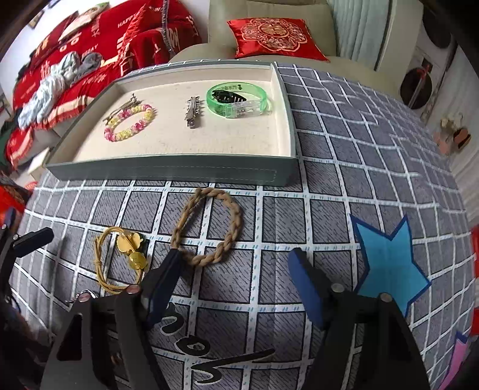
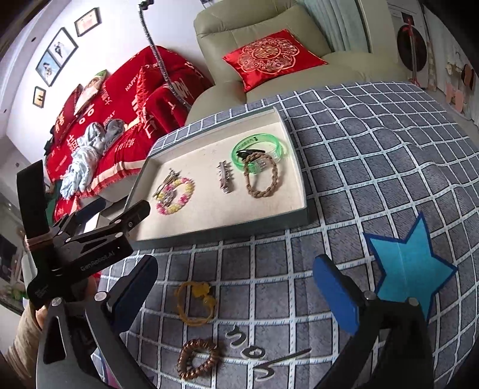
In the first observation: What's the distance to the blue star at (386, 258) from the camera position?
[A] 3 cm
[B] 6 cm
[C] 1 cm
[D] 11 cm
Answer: D
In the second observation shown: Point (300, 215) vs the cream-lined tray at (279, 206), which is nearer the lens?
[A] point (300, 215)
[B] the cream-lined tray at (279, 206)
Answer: A
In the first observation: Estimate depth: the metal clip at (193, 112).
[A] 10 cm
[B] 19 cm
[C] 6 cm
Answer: B
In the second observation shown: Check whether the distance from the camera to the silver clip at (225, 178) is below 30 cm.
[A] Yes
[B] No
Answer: A
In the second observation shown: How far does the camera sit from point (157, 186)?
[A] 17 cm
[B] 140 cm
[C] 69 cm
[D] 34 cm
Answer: D
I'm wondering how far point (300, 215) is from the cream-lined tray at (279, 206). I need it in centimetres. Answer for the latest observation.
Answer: 5 cm.
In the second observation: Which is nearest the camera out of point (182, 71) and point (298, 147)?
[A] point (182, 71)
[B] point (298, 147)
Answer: B
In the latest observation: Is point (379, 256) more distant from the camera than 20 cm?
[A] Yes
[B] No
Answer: B
